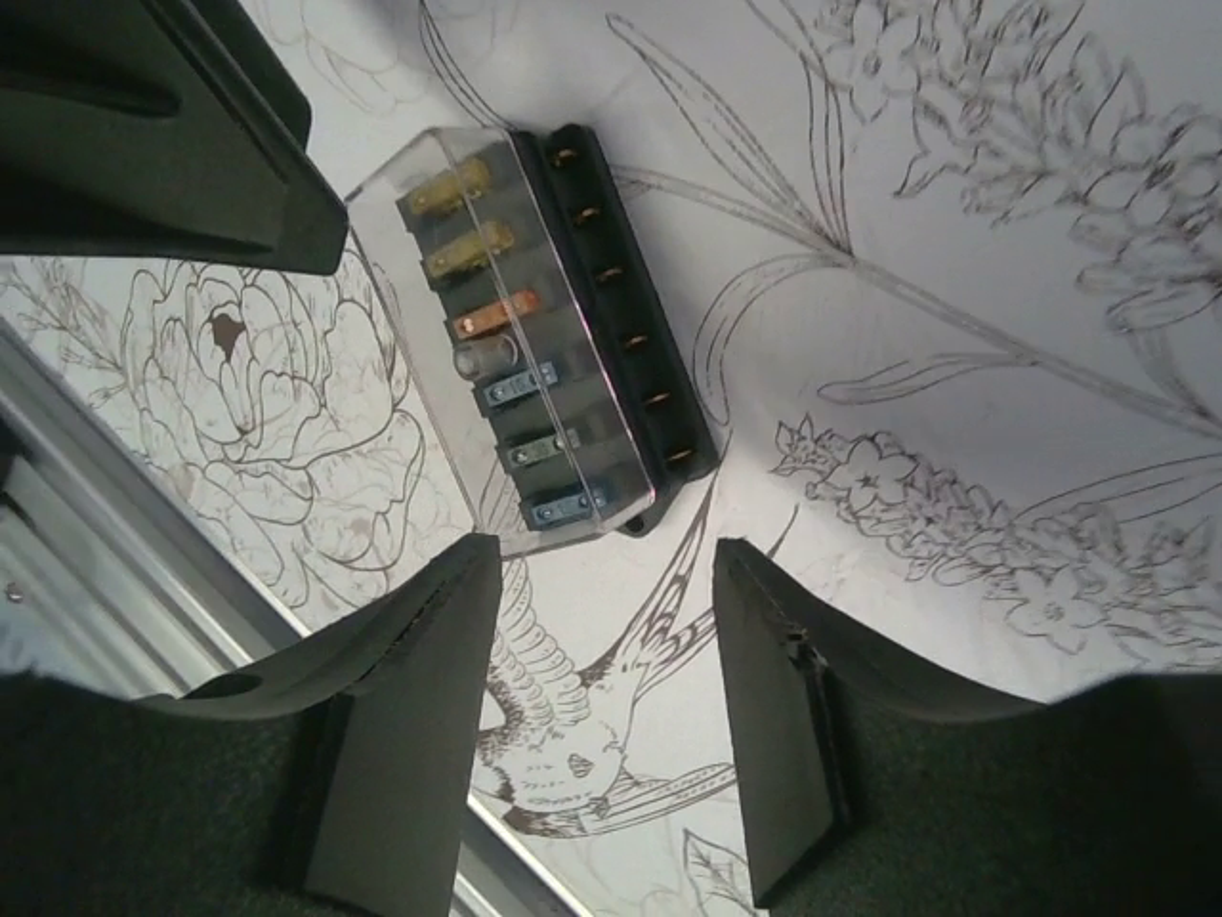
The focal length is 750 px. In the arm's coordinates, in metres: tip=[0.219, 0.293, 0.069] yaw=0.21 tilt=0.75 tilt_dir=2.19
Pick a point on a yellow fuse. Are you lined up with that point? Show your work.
Yellow fuse: at (440, 195)
Going straight down, the gripper lands at: (639, 514)
Offset right in the image ≈ -0.046 m
Offset up in the image ≈ 0.073 m
Image right, in the arm's axes = (cos(yaw), sin(yaw)) = (cos(0.21), sin(0.21)) = (0.978, 0.208)
Image up, in the arm's axes = (-sin(yaw), cos(yaw)) = (-0.208, 0.978)
Move = offset right × image right + offset up × image up = -0.046 × (0.978, 0.208) + 0.073 × (-0.208, 0.978) = (-0.060, 0.062) m
Goal = tip + move = (0.219, 0.293) + (-0.060, 0.062) = (0.159, 0.355) m
Length of the move = √((-0.060)² + 0.062²) = 0.086 m
Lined up (within 0.02 m)? 0.086 ≥ 0.02, so no
